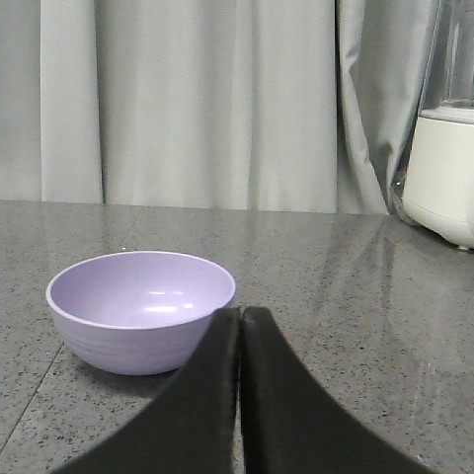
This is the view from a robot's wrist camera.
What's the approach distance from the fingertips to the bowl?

Along the tool axis, the bowl sits beyond the tool tip by 25 cm.

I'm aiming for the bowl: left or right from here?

To center on the bowl, the arm must translate left.

